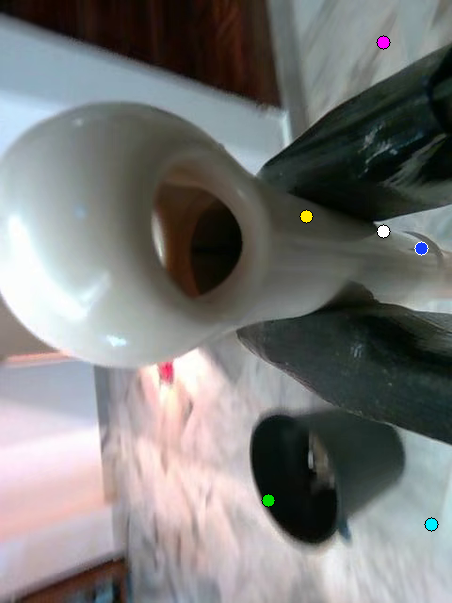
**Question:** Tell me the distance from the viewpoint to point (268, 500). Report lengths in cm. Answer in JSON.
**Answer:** {"estimate_cm": 83.9}

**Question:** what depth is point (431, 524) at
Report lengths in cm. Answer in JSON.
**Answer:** {"estimate_cm": 79.7}

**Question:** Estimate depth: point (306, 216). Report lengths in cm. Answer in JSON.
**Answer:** {"estimate_cm": 6.0}

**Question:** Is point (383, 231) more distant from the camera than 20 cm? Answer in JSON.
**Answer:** {"estimate": false}

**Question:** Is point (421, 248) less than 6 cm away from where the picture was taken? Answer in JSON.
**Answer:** {"estimate": false}

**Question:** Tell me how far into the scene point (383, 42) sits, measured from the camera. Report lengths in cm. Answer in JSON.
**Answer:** {"estimate_cm": 85.0}

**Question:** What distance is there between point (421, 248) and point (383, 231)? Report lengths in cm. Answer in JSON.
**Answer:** {"estimate_cm": 2.1}

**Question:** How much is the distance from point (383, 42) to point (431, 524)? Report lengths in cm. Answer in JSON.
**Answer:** {"estimate_cm": 104.2}

